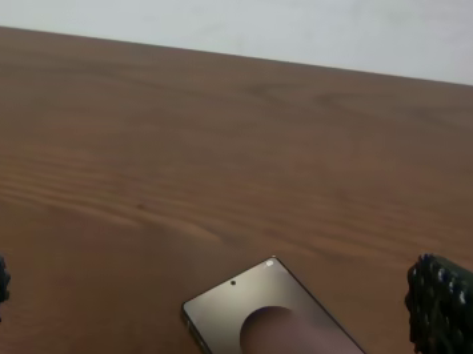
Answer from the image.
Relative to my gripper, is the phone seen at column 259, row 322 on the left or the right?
right

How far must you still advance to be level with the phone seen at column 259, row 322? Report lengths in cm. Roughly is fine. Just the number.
10

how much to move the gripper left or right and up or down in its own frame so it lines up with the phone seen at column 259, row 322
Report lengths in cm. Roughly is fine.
right: 3; down: 14

